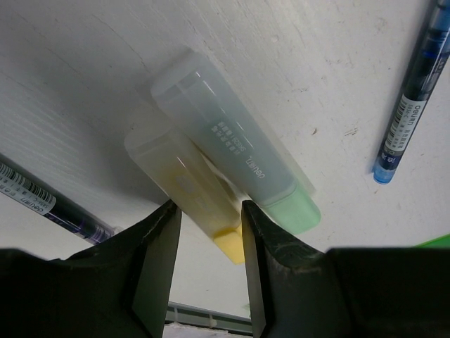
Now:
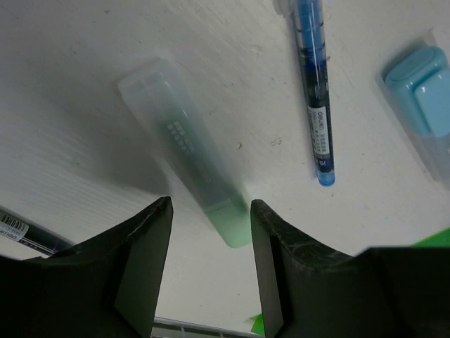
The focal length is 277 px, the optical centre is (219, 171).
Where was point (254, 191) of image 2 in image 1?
[310, 181]
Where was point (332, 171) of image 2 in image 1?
[395, 169]
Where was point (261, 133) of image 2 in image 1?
[342, 120]
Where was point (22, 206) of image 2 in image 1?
[53, 174]
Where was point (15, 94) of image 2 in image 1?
[88, 33]
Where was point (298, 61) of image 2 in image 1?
[414, 45]
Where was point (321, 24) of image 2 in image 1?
out of view
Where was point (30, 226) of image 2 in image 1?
[57, 198]
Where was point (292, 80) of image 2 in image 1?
[397, 66]
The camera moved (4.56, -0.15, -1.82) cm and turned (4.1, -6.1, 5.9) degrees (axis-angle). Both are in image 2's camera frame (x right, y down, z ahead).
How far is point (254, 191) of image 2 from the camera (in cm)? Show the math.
Match in image 1: (310, 181)
Lens distortion: small
Corrected for the turn = (310, 181) rotated by (-4.1, 6.1, -5.9) degrees = (346, 190)
Shift in x = 346 − 254 = 92 px
Pixels from centre = 346 − 219 = 127 px
Depth = (focal length × move right − pixels from centre × move ahead) / shift = (277 × 4.56 − 127 × (-1.82)) / 92 = (1263.12 − (-231.14)) / 92 = 1494.26 / 92 = 16.2 cm
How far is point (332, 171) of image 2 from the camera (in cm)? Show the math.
Match in image 1: (395, 169)
Lens distortion: small
Corrected for the turn = (395, 169) rotated by (-4.1, 6.1, -5.9) degrees = (439, 168)
Shift in x = 439 − 332 = 107 px
Pixels from centre = 439 − 219 = 220 px
Depth = (focal length × move right − pixels from centre × move ahead) / shift = (277 × 4.56 − 220 × (-1.82)) / 107 = (1263.12 − (-400.4)) / 107 = 1663.52 / 107 = 15.5 cm
